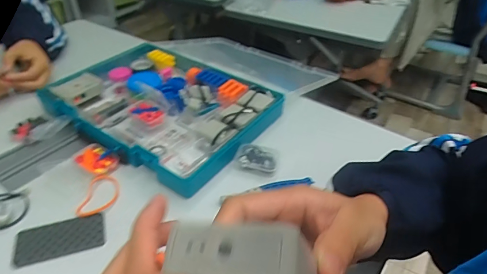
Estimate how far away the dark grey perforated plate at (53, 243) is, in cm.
42.0
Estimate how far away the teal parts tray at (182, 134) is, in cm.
61.5
